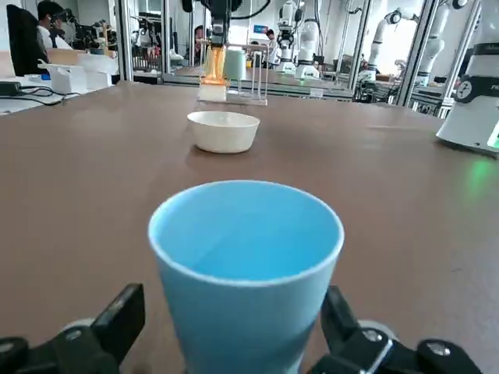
Question: Looking at this photo, what's the depth of the cup at pixel (246, 264)?
(1) 15.5 cm
(2) 7.8 cm
(3) 11.0 cm
(4) 22.0 cm
Answer: 1

Question: Aligning with the cup at pixel (246, 264). Lateral correction? Vertical correction?
Answer: right: 0.6 cm / up: 1.3 cm

